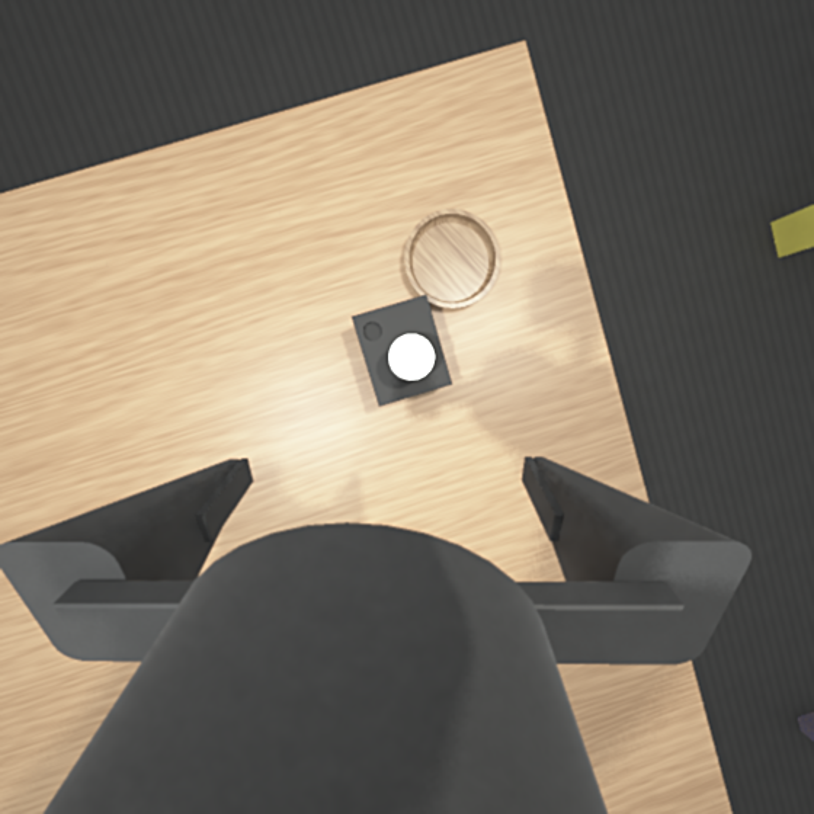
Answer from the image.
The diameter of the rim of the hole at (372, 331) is 2 cm.
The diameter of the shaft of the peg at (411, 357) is 4 cm.
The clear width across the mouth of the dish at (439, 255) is 9 cm.
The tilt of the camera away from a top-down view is 5°.
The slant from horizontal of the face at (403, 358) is 0°.
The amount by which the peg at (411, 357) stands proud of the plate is 4 cm.
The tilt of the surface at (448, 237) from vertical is 90°.
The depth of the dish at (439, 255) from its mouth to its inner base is 1 cm.
